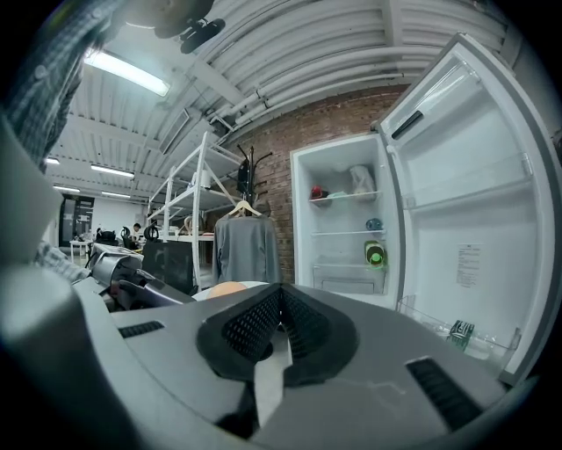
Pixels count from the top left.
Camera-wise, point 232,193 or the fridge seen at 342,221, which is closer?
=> The fridge seen at 342,221.
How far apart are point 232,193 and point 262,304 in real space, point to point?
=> 1.82 m.
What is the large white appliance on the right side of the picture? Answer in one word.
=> Fridge
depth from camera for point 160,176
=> 2.42 m.
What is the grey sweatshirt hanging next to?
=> The grey sweatshirt is hanging next to a white metal shelving rack.
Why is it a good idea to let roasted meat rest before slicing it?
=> Resting lets the juices settle back through the meat, so less of them run out when it is cut.
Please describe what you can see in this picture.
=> A wide-angle view from above a grey gripper shows an open, mostly empty white fridge by a brick wall, with a grey top on a hanger, white metal shelves and a workspace in the background.
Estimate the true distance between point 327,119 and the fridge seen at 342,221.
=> 1.03 m.
